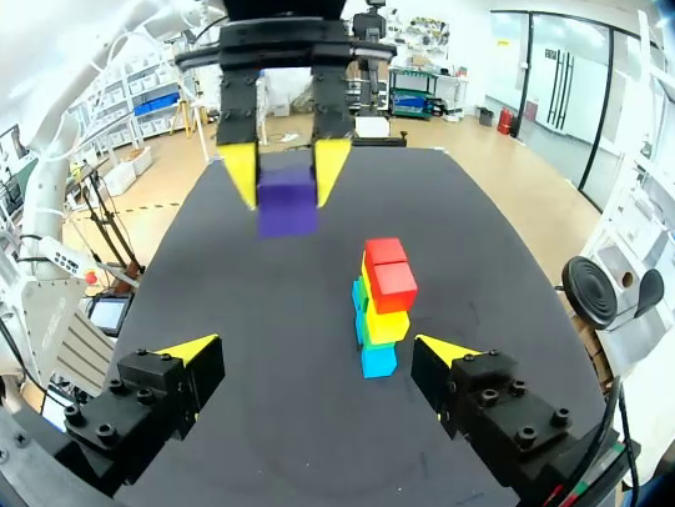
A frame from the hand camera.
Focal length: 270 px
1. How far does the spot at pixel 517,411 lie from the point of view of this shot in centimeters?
Approx. 4.6 cm
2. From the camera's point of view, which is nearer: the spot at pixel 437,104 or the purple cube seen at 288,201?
The purple cube seen at 288,201
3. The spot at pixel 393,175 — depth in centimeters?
Approx. 57.4 cm
